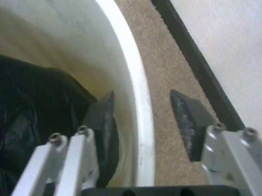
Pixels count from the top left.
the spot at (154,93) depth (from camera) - 0.396 m
